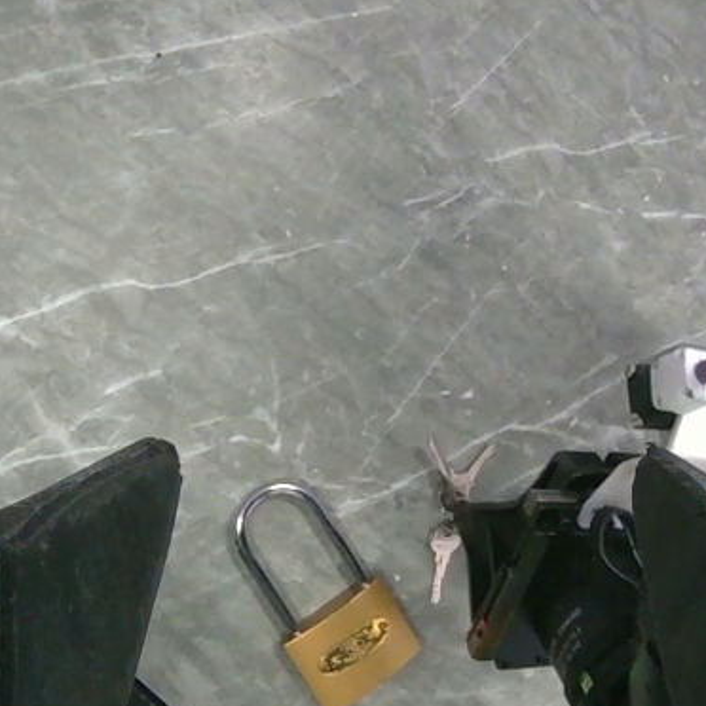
Leave the rightmost of the two items and take the other. Which one gets taken, the small silver key located at (441, 536) or the steel shackle? Answer: the steel shackle
Turning the picture a quarter turn clockwise, is the steel shackle then above or below the small silver key located at (441, 536)? Answer: above
